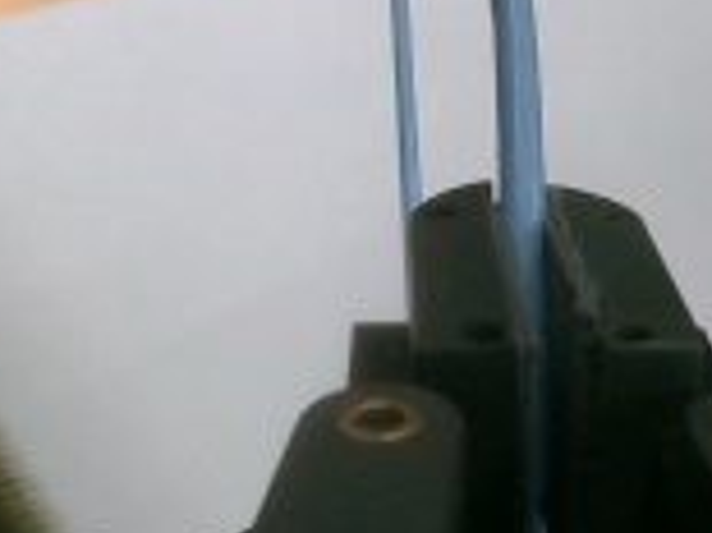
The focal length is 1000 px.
foreground pick, the spot at pixel (222, 392) vs the spot at pixel (585, 342) - The spot at pixel (585, 342)
foreground pick, the spot at pixel (89, 255) vs the spot at pixel (245, 57) - The spot at pixel (89, 255)
foreground pick, the spot at pixel (300, 383) vs the spot at pixel (107, 98) - The spot at pixel (300, 383)
the spot at pixel (107, 98) to the spot at pixel (300, 383) dist - 15.6 centimeters
depth of the spot at pixel (457, 71) - 50.7 centimeters
